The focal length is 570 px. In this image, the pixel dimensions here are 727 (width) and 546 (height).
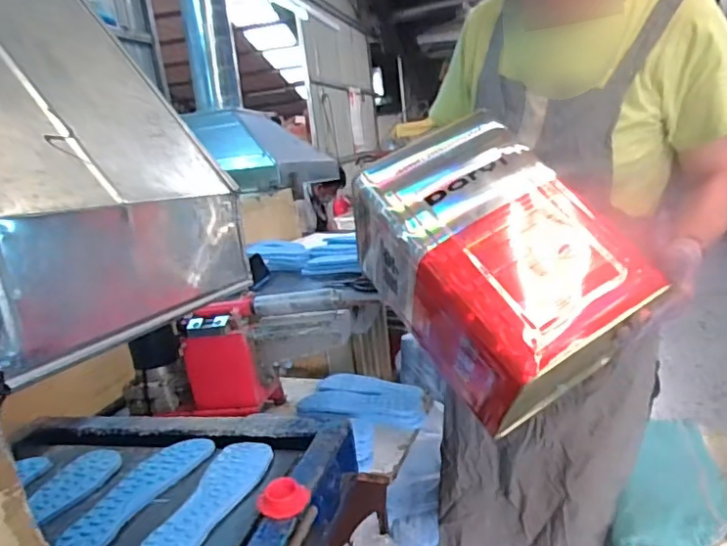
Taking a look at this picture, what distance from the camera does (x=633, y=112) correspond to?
2.571ft

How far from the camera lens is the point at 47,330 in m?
0.350

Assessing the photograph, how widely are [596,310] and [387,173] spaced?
30.8 cm

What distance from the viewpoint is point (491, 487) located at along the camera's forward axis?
100.1 cm

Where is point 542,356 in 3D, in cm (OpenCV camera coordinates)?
(19.8, 9.2, 61.5)

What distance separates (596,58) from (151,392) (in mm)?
958

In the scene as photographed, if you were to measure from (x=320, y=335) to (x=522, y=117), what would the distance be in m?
0.507

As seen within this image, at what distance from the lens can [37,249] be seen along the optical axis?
0.347 meters

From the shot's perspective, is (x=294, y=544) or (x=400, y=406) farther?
(x=400, y=406)

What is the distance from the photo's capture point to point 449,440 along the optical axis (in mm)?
1057

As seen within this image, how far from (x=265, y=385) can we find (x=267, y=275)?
506mm

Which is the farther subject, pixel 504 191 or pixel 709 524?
pixel 709 524

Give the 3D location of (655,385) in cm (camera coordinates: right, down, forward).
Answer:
(47.2, 18.1, 89.2)

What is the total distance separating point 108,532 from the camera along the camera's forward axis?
678 millimetres

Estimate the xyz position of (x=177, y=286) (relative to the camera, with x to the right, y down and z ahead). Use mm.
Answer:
(-154, 11, 476)

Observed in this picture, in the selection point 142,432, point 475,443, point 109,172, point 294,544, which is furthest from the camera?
point 475,443

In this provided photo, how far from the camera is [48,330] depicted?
35.1cm

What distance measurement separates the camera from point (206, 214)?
524 millimetres

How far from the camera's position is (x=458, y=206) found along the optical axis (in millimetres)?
703

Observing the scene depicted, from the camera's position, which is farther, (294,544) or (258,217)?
(258,217)

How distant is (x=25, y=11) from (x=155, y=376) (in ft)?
2.458

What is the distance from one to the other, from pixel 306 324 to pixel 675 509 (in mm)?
702

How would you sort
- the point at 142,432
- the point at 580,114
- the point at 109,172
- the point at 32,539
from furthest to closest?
the point at 142,432 → the point at 580,114 → the point at 109,172 → the point at 32,539
